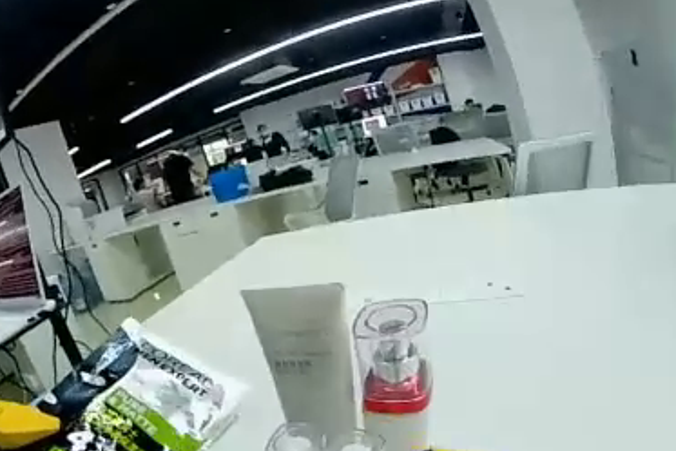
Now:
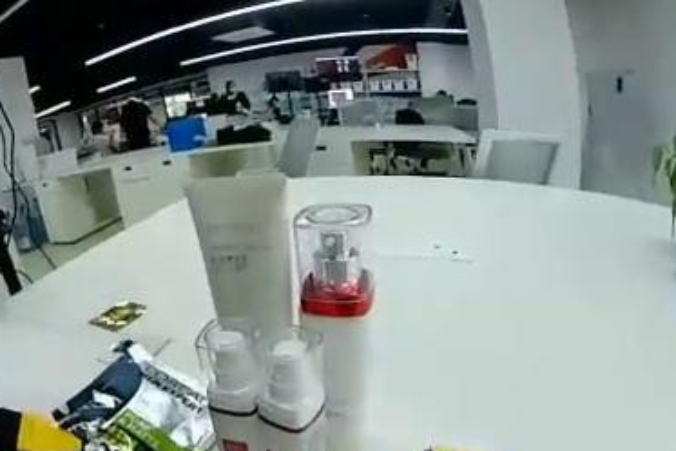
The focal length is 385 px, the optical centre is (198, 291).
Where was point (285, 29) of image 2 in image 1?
[309, 63]
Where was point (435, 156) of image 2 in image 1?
[475, 171]
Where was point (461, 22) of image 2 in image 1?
[474, 26]
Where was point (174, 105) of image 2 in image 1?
[214, 153]
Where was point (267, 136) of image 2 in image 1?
[309, 177]
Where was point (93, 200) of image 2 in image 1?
[145, 256]
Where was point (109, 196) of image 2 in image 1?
[161, 251]
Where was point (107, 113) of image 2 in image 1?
[149, 168]
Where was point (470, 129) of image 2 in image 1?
[503, 137]
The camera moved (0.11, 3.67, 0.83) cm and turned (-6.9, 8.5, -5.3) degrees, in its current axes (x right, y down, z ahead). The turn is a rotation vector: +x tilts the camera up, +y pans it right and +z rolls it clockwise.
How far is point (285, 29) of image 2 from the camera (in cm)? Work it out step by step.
In image 1: (309, 63)
Lens distortion: too large to triangulate
Depth ≈ 483.2 cm
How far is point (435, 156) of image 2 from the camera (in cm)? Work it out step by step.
In image 1: (475, 171)
Lens distortion: too large to triangulate
Depth ≈ 255.3 cm
